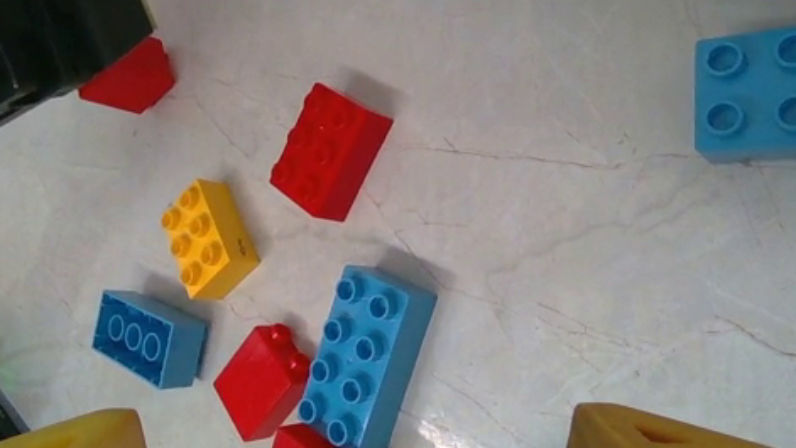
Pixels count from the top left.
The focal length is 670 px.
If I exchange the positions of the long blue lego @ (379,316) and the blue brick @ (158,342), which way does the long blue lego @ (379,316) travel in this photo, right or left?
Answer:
left
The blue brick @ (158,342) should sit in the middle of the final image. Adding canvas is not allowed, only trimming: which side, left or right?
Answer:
right
